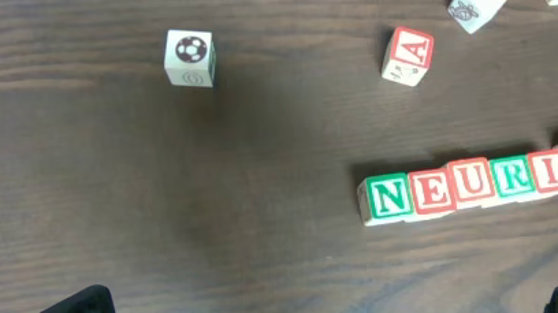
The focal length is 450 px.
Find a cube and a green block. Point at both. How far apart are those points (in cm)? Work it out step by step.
Cube: pixel (190, 52), depth ≈ 30.8 cm
Green block: pixel (512, 177), depth ≈ 31.1 cm
Offset in the image plane ≈ 24.0 cm
Depth offset = 31.1 - 30.8 = 0.3 cm
Total distance = √(offset in the image plane² + depth offset²) = √(24.0² + 0.3²) = 24.0 cm
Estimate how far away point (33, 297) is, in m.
0.280
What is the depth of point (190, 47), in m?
0.309
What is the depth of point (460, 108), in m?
0.355
